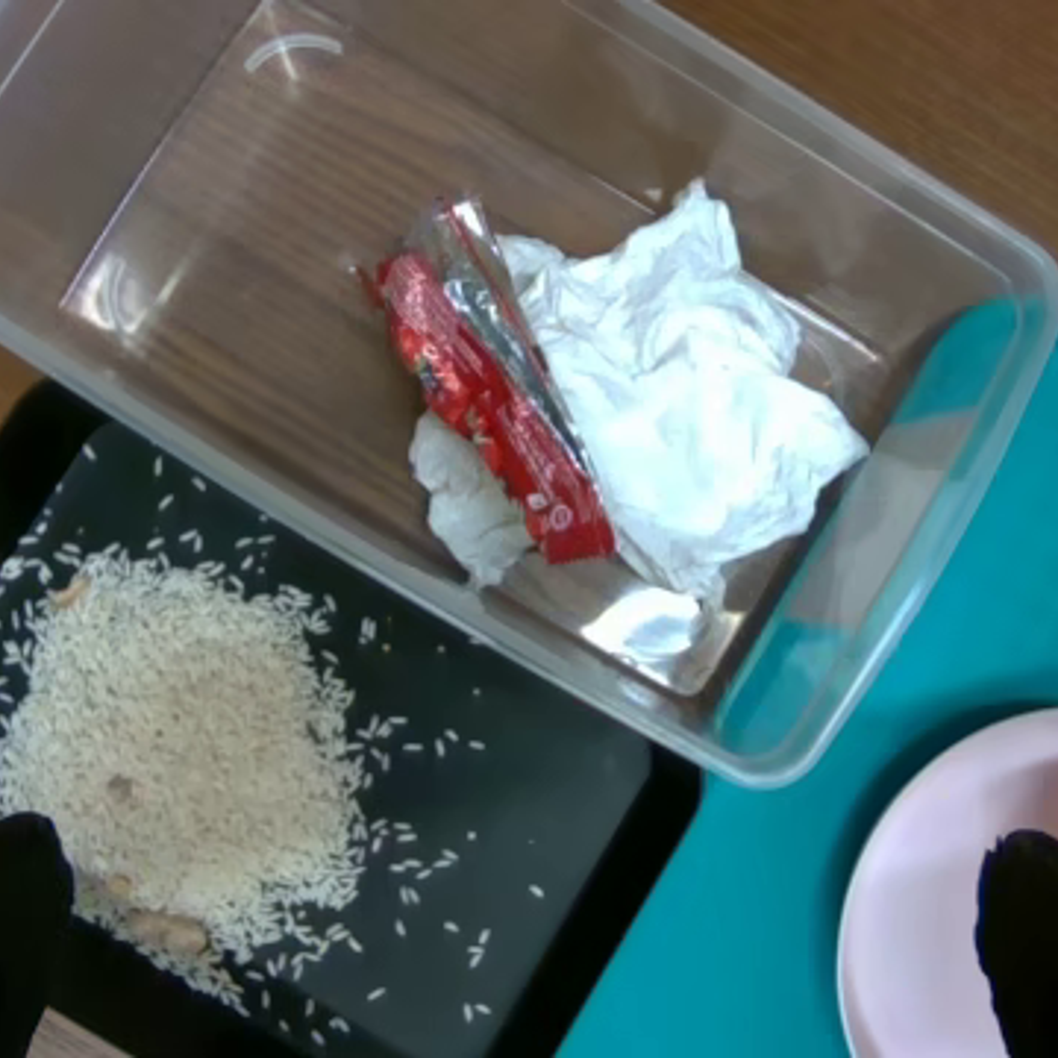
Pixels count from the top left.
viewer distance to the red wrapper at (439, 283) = 32.3 cm.
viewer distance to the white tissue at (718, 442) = 34.8 cm.
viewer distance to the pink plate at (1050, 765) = 36.4 cm.
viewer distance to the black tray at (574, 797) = 36.3 cm.
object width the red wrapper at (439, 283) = 4.0 cm.
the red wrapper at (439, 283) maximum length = 12.3 cm.
